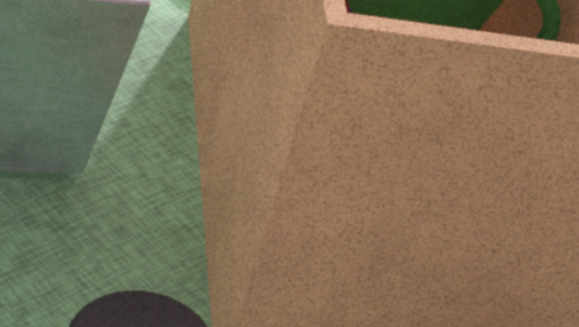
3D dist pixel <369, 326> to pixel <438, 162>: 0.105 metres
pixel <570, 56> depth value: 0.472 metres
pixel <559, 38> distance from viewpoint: 0.704 metres
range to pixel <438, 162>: 0.504 metres
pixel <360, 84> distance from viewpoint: 0.471 metres
